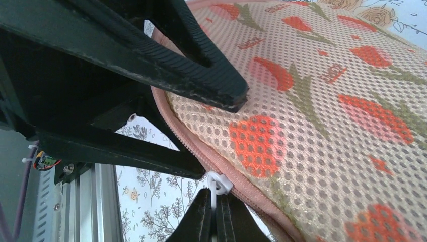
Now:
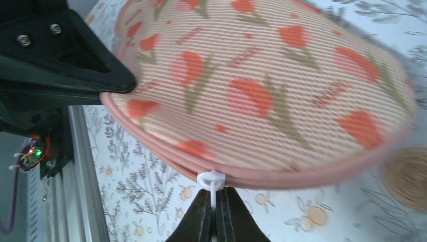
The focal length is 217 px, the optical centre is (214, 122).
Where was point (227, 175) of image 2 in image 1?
moved
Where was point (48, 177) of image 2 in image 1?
[63, 183]
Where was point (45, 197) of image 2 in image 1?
[57, 206]
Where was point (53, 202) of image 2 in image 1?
[66, 215]
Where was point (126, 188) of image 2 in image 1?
[154, 223]
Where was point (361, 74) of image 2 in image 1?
out of view
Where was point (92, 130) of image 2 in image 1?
hidden
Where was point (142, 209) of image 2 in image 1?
out of view
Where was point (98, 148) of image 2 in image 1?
hidden
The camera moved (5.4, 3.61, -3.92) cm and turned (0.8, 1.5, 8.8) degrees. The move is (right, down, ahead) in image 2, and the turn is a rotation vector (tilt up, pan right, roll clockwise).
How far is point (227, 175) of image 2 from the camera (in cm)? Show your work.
Match in image 1: it moved, so can't triangulate
Estimated depth ≈ 8.7 cm
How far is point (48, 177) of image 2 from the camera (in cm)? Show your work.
Match in image 1: (63, 183)
Lens distortion: small
Without the rotation = (63, 183) rotated by (-0.8, -1.5, -8.8) degrees = (65, 211)
Disparity in y = 211 − 177 = 34 px
Pixels from centre = 211 − 122 = 89 px
Depth = (focal length × move down − pixels from centre × move ahead) ÷ disparity = (217 × 3.61 − 89 × (-3.92)) ÷ 34 = (783.37 − (-348.88)) ÷ 34 = 1132.25 ÷ 34 = 33.3 cm
